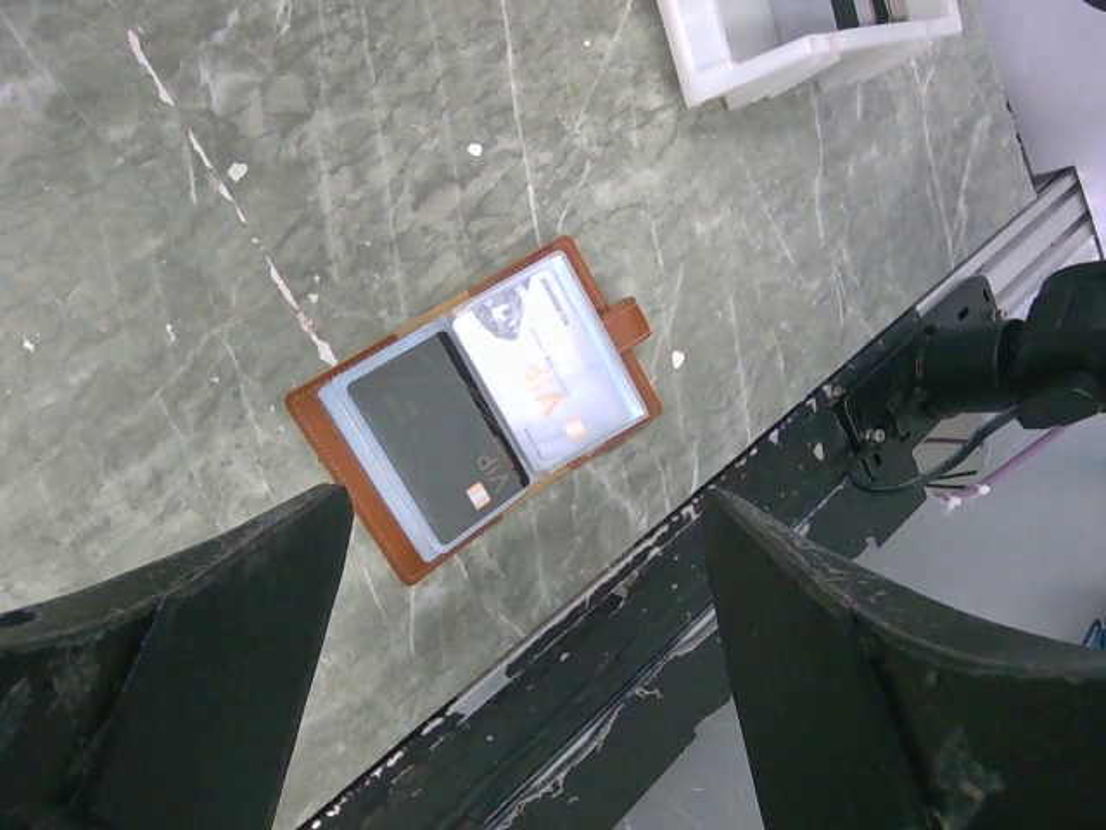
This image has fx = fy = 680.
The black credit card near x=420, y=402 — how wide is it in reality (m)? About 0.051 m.
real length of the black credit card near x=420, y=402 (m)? About 0.084 m.
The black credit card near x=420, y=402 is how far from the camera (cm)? About 30.7 cm.
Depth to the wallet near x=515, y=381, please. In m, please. About 0.329 m.
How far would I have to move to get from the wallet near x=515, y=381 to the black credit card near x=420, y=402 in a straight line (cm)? About 4.8 cm.
